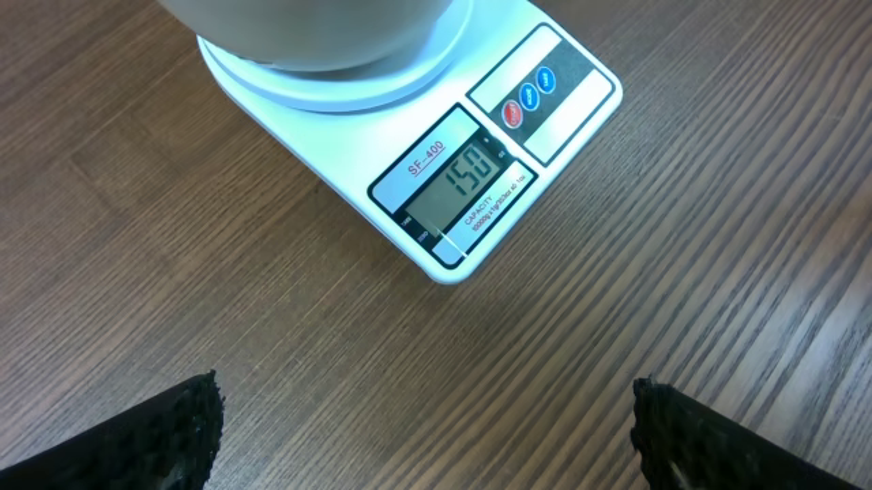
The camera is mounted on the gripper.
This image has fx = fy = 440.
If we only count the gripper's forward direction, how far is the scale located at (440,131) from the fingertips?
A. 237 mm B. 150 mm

B

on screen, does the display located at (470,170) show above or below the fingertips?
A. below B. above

B

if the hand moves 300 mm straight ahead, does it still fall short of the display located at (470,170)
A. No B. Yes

A

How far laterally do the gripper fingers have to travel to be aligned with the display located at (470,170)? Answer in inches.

0.6 in right

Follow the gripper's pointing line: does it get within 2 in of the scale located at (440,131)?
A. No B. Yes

B

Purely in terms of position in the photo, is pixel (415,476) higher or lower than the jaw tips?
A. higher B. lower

B

